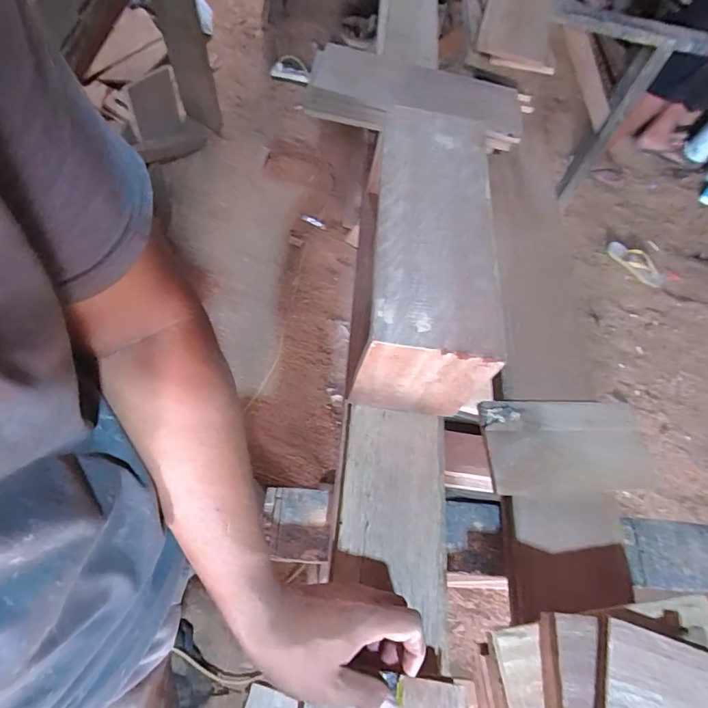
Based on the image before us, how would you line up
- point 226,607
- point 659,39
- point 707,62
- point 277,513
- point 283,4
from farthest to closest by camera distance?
point 283,4 → point 707,62 → point 659,39 → point 277,513 → point 226,607

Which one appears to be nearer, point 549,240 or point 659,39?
point 549,240

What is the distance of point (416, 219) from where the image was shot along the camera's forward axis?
48.0 centimetres

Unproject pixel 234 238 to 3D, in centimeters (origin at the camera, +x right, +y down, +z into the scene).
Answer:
(-42.3, -40.8, 164.1)

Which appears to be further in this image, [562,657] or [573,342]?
[573,342]

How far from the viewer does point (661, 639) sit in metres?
0.357

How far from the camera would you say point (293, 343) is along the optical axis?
147.9 centimetres

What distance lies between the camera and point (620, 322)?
1580 millimetres

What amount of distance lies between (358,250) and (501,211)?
905mm

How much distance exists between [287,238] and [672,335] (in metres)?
1.363

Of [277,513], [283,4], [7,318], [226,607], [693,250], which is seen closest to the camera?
[7,318]

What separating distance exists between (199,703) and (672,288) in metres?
1.865

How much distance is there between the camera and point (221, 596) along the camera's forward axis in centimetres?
33.6

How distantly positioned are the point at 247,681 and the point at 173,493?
96.1cm

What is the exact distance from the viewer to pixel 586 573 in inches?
19.37

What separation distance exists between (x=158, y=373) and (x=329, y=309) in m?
1.234

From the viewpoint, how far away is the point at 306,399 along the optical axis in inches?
54.11

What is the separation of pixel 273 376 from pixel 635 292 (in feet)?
4.207

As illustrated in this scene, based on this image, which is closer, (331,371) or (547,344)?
(331,371)

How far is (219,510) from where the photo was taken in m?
0.330

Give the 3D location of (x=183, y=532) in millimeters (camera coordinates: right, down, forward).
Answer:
(-121, 127, 330)

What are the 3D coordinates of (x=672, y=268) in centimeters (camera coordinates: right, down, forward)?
(113.8, -30.7, 165.5)

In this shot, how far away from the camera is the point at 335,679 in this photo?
1.133 feet
